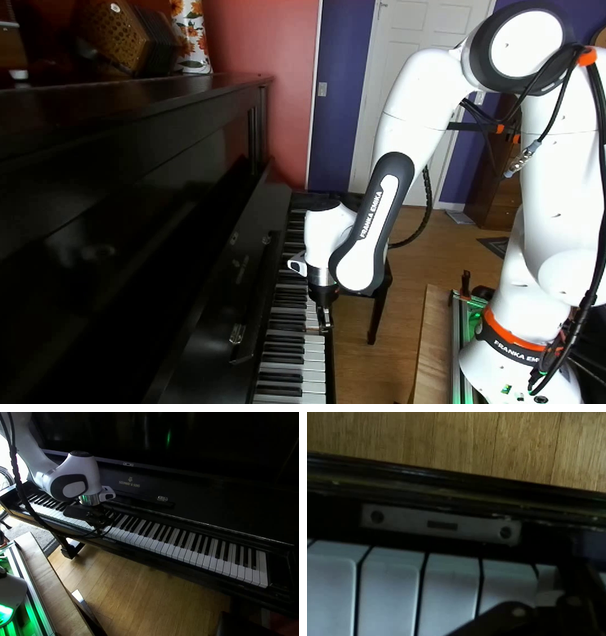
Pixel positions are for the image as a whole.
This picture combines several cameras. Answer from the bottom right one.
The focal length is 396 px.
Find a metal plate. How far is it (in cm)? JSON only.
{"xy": [443, 525], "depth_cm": 17.1}
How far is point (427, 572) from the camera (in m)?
0.16
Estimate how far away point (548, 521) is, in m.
0.18
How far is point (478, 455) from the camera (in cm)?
87.3
